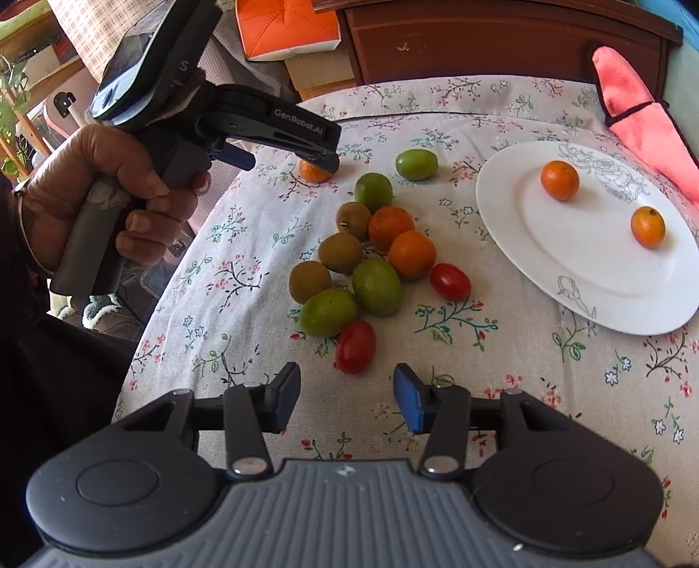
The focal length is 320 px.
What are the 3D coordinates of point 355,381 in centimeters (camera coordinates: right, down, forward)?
(0.6, 5.0, 18.0)

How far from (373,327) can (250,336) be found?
3.37 inches

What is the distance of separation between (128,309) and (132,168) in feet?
2.136

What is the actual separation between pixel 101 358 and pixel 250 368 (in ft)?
0.580

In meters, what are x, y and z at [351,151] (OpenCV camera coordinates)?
(0.007, -0.150, 0.322)

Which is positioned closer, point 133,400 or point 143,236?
point 143,236

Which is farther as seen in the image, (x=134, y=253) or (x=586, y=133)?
(x=586, y=133)

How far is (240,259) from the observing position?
0.876 ft

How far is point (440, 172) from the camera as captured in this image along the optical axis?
271 millimetres

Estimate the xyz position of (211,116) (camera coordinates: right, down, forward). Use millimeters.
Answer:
(-78, -104, 158)

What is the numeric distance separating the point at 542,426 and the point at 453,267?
0.131 metres

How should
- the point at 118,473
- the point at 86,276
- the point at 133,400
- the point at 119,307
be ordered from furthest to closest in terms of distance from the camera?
the point at 119,307 → the point at 133,400 → the point at 86,276 → the point at 118,473

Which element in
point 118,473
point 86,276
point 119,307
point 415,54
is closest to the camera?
point 118,473

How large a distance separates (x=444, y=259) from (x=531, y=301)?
0.214 feet

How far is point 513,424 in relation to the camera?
68 millimetres

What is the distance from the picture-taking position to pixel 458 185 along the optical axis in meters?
0.255

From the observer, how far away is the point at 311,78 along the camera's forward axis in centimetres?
49.8

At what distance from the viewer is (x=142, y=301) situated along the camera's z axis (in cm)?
69.4

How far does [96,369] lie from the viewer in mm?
229

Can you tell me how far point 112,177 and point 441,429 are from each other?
0.636 ft

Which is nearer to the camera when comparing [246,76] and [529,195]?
[529,195]

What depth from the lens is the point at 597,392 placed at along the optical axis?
0.133m

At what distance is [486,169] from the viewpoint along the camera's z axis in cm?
23.3
